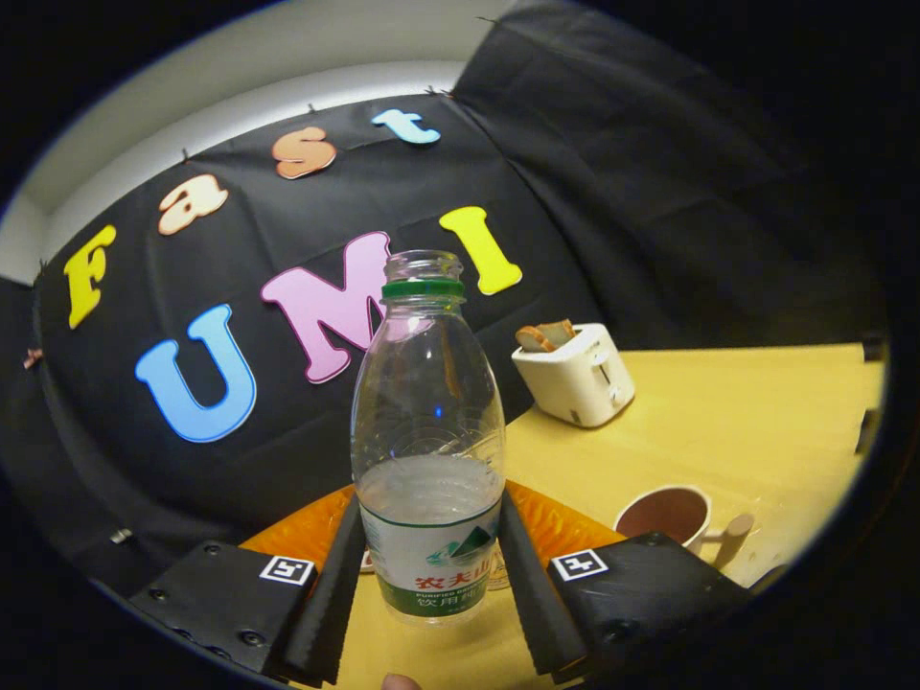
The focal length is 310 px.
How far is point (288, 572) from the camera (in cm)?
6.0
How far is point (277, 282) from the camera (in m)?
0.651
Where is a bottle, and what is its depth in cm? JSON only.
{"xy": [427, 427], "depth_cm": 9.9}
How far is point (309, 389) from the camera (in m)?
0.644
